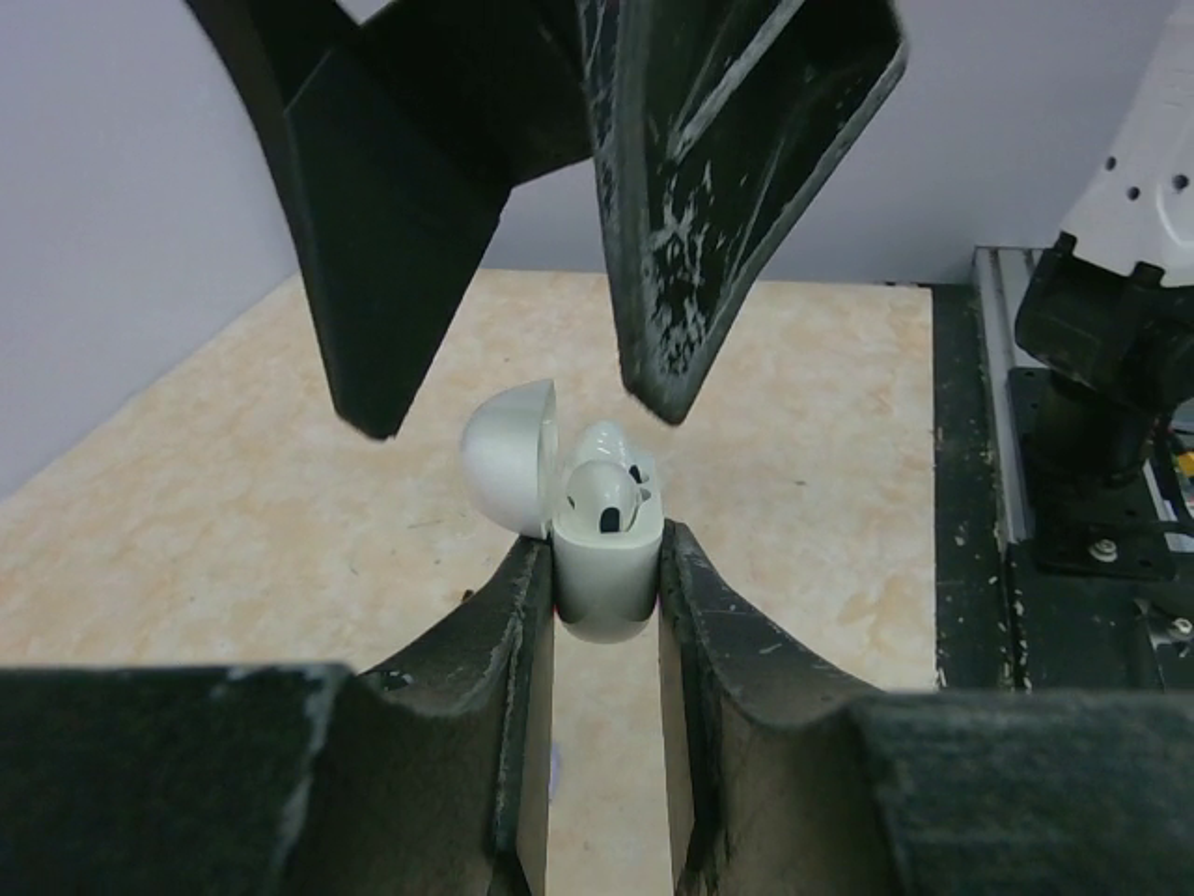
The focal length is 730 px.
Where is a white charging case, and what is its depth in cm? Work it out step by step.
Pixel: (594, 503)
Opposite edges: (498, 394), (654, 602)
Apparent size = sqrt((654 - 498)^2 + (602 - 394)^2) = 260 px
Physical size: about 4.8 cm
Depth = focal length * physical size / apparent size = 730 * 4.8 / 260 = 13.5 cm
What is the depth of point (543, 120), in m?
0.17
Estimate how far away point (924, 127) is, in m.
0.65
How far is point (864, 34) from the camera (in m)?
0.12
